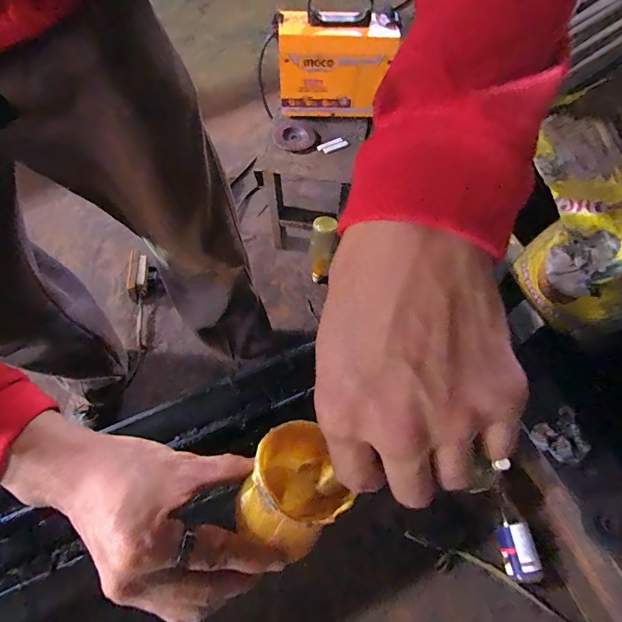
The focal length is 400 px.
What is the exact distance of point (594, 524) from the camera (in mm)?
623

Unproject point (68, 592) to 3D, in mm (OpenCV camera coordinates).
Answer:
(-454, 526, 738)

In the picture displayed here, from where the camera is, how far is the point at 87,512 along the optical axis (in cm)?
21.9

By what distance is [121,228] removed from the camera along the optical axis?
3.766 feet

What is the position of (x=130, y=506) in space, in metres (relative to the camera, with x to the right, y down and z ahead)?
(-0.096, 0.104, 0.210)

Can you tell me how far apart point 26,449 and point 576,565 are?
0.93 meters

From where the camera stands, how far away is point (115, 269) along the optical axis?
112.5 cm

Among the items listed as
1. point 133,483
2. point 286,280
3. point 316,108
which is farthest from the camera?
point 286,280

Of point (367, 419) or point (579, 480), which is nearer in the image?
point (367, 419)

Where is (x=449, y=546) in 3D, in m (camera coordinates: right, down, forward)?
(0.281, 0.479, 0.804)

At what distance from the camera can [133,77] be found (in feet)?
1.28

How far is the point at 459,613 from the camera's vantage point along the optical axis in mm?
760

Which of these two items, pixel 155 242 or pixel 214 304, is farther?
pixel 214 304

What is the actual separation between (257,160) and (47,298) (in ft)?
1.70

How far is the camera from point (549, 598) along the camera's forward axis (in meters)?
0.76

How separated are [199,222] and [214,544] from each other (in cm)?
40.8

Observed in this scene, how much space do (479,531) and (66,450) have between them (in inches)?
32.59

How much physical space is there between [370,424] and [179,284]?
1.961ft

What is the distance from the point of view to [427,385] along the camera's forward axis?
0.455ft

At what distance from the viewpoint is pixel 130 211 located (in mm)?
545

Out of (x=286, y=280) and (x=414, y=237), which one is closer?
(x=414, y=237)

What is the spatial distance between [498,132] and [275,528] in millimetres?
216

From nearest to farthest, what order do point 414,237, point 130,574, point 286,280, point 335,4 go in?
point 414,237
point 130,574
point 335,4
point 286,280
